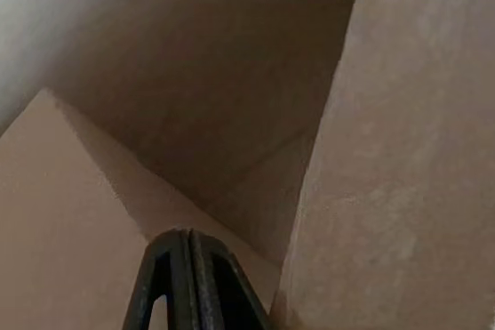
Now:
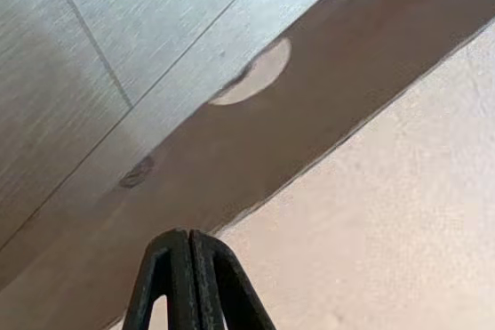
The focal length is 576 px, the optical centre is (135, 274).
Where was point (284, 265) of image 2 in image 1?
out of view
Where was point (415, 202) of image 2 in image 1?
out of view
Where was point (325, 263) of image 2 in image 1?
out of view
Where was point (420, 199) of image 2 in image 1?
out of view
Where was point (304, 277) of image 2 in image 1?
out of view
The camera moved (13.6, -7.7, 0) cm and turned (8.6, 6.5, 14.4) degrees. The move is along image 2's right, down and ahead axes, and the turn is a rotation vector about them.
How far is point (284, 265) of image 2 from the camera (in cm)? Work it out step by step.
Match in image 1: out of view, so can't triangulate
Estimated depth ≈ 21.8 cm
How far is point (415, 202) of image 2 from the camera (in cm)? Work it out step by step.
Match in image 1: out of view, so can't triangulate
Estimated depth ≈ 22.3 cm
